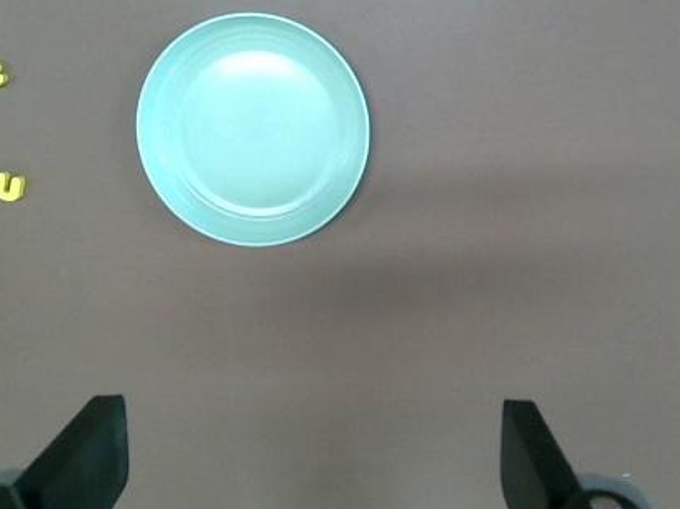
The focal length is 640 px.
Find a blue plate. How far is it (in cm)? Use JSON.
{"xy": [251, 116], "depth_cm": 55.6}
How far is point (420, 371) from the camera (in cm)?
59.9
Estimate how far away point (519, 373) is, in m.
0.595
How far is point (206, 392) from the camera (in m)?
0.611
